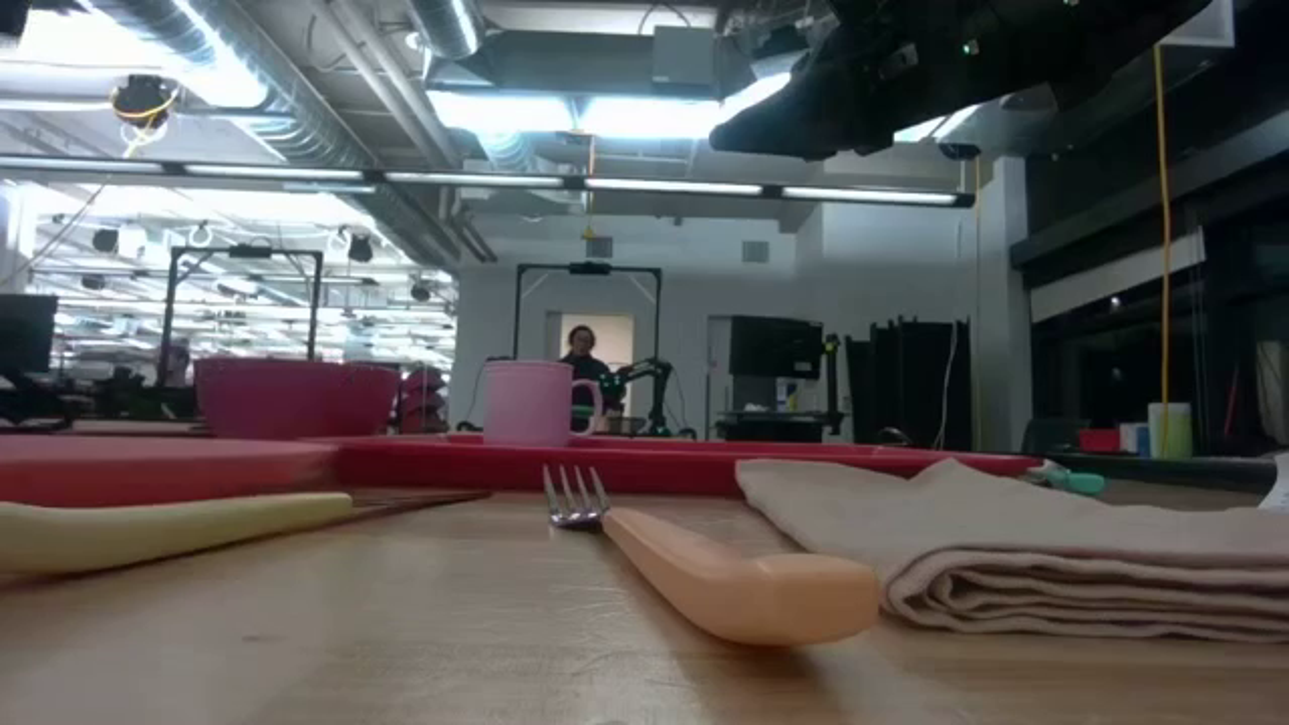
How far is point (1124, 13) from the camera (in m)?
0.352
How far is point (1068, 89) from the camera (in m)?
0.372
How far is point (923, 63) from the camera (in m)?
0.278
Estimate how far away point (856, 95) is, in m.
0.331
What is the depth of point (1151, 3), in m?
0.347
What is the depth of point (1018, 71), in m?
0.352
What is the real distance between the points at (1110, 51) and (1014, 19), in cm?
6.3
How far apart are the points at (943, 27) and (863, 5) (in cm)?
9.5
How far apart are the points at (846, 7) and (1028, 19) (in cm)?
9.2
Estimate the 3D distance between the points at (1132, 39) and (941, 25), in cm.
17.5
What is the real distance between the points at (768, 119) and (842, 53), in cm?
4.8
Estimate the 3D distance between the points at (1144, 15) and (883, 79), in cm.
15.6
